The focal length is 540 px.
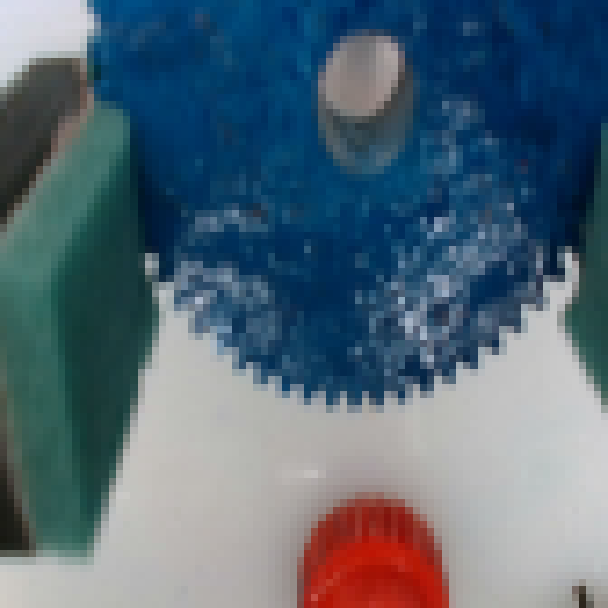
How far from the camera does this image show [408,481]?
329 millimetres

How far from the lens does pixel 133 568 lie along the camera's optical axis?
0.338 metres

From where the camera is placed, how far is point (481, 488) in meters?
0.333

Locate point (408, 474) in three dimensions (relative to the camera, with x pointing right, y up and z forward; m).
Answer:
(0.064, -0.105, 0.328)

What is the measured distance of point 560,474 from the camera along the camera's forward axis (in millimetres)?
333

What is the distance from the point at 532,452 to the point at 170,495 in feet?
0.770

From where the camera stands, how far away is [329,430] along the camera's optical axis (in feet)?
1.039

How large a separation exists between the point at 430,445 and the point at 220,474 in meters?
0.131

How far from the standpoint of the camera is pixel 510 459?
32.9cm

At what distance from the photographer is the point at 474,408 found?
12.54 inches

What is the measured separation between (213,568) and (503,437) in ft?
0.691

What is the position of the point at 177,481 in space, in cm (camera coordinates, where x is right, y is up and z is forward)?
(-8.1, -11.0, 32.5)

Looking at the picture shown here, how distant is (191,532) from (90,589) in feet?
0.302

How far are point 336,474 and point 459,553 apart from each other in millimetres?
112

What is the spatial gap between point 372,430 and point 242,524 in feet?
0.349

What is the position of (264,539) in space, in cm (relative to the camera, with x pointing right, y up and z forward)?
(-2.8, -15.3, 33.7)

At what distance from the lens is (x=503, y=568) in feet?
1.150

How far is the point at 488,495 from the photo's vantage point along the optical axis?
0.335 meters
